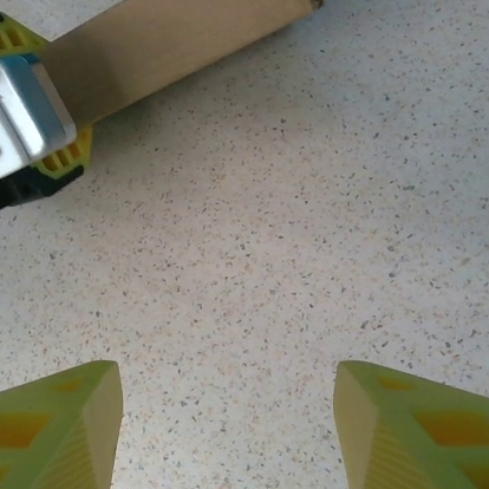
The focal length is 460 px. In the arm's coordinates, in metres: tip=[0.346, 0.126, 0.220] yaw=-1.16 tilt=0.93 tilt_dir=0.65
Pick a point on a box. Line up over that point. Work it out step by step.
Box: at (183, 24)
Spot straight below the gripper: (338, 410)
Offset right in the image ≈ -0.051 m
Offset up in the image ≈ 0.201 m
Image right, in the arm's axes = (cos(yaw), sin(yaw)) = (cos(-1.16), sin(-1.16)) = (0.399, -0.917)
Image up, in the arm's axes = (-sin(yaw), cos(yaw)) = (0.917, 0.399)
Move = offset right × image right + offset up × image up = -0.051 × (0.399, -0.917) + 0.201 × (0.917, 0.399) = (0.164, 0.127) m
Target = tip + move = (0.346, 0.126) + (0.164, 0.127) = (0.510, 0.253) m
Distance to move = √(0.164² + 0.127²) = 0.207 m
Lined up already (within 0.02 m)? 0.207 ≥ 0.02, so no
